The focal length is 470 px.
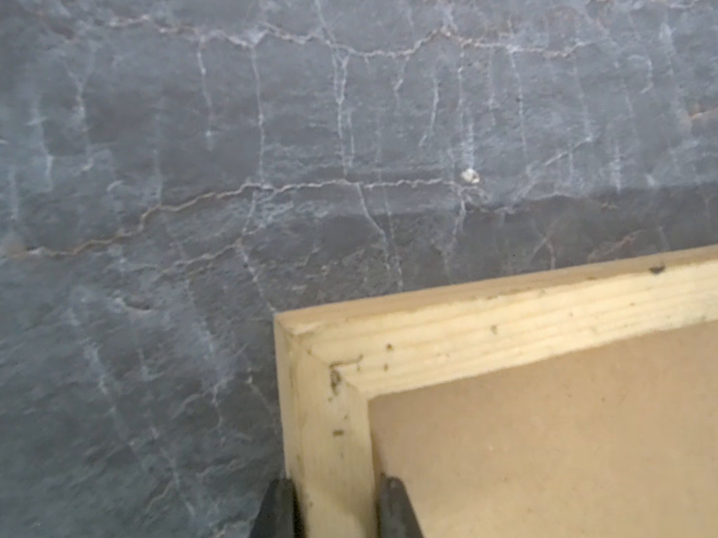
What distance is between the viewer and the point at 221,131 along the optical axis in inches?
3.88

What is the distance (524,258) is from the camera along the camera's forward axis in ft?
0.408

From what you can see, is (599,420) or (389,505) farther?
(599,420)

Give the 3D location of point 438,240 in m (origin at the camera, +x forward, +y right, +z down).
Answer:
(0.116, 0.020, -0.007)

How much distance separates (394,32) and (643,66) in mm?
78

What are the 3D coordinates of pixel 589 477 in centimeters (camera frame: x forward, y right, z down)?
(12.5, 5.9, 5.0)

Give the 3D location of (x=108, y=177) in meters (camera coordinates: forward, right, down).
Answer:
(0.092, -0.051, -0.018)

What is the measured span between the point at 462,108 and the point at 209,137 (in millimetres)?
63

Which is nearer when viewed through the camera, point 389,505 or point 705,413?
point 389,505

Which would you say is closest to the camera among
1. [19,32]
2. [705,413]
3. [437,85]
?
[19,32]

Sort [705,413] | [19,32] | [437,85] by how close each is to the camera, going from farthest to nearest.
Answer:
[705,413]
[437,85]
[19,32]

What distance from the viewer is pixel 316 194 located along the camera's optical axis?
106mm

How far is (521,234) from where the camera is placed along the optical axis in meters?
0.124

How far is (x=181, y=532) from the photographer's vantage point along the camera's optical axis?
0.326 ft

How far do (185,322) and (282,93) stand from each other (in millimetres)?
52

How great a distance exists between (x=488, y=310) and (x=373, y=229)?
3.1 cm

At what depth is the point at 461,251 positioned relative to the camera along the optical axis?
0.118m

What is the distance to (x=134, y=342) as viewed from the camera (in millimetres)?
95

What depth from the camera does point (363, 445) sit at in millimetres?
93

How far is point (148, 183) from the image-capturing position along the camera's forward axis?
0.309 feet

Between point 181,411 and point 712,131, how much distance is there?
0.549ft

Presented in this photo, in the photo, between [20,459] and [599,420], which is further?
[599,420]

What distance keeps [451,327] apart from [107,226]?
74 millimetres
